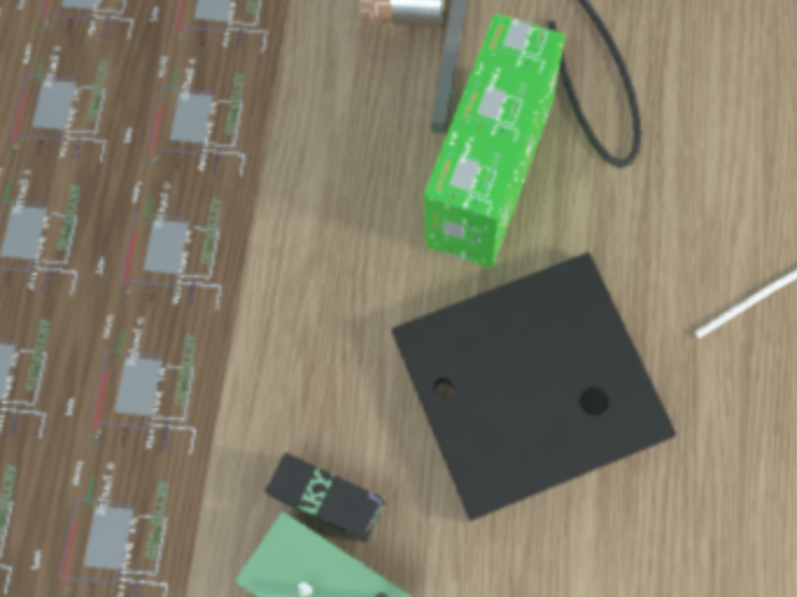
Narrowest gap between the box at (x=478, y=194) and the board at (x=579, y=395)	18 millimetres
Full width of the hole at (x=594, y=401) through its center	20 millimetres
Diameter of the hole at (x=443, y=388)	14 millimetres
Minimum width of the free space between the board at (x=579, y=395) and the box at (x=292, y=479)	48 millimetres
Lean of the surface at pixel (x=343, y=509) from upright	89°
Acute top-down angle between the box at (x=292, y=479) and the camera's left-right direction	26°
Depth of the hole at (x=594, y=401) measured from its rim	10 millimetres
